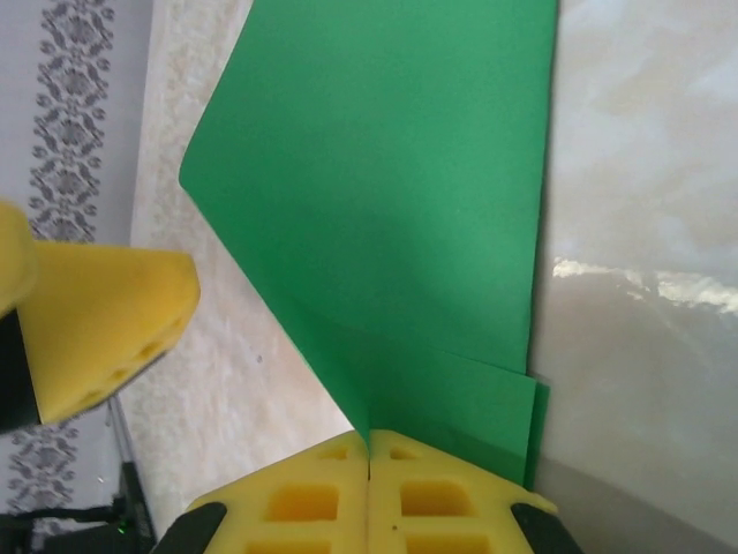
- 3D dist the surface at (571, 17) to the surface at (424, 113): 1.4 inches.
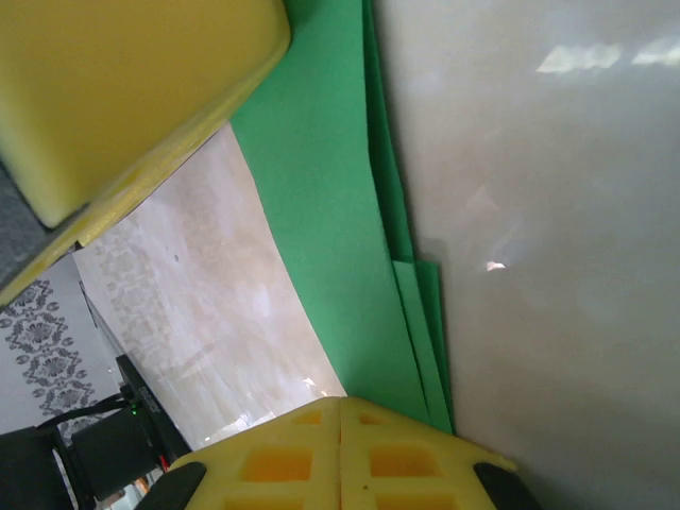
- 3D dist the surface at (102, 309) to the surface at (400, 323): 18.1 inches.
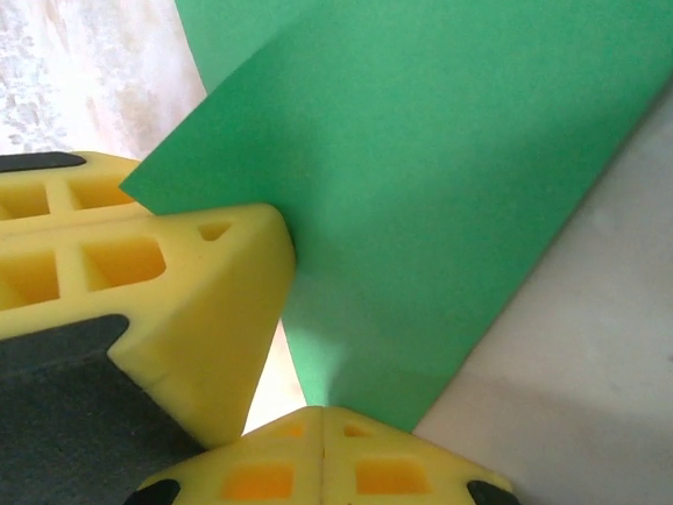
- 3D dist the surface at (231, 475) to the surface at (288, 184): 1.8 inches.
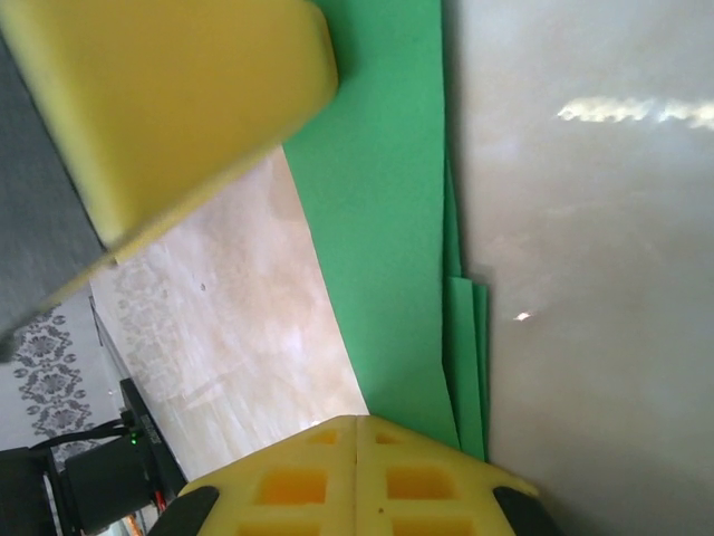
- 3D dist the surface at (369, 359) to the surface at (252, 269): 2.2 inches.
